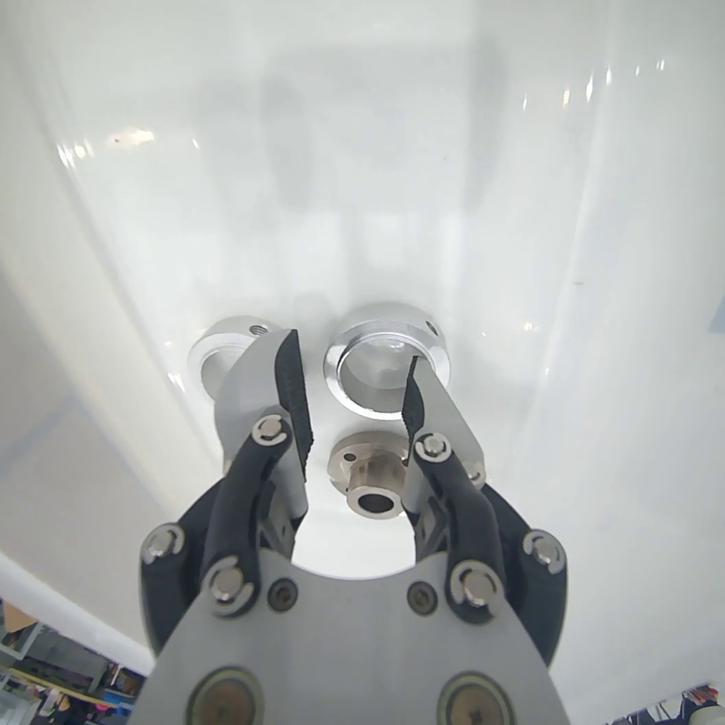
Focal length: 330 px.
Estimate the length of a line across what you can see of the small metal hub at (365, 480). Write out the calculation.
True size ≈ 4.6 cm
Edges: (363, 516), (369, 430)
Size in the image = √((369 - 363)² + (516 - 430)²) = 86 px
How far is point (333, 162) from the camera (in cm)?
10.1
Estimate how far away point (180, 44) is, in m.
0.087
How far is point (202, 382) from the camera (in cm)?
14.4
